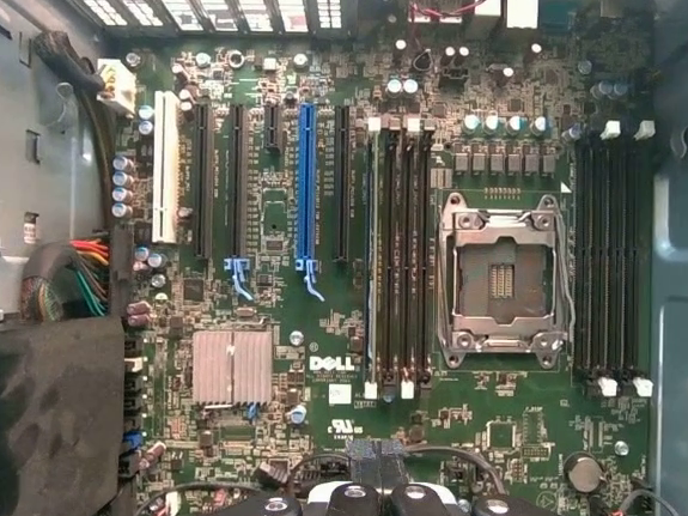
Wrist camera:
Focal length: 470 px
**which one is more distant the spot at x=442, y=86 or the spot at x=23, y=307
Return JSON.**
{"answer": "spot at x=442, y=86"}

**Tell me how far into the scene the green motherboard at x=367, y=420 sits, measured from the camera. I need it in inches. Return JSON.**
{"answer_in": 11.0}

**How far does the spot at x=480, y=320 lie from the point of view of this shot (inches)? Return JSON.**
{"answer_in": 10.8}

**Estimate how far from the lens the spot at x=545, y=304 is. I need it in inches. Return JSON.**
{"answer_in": 10.9}

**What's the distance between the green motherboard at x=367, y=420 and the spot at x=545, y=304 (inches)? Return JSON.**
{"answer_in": 5.0}

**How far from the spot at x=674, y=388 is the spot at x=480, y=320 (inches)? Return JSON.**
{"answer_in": 4.5}

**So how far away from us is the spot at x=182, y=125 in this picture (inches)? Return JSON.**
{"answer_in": 11.2}

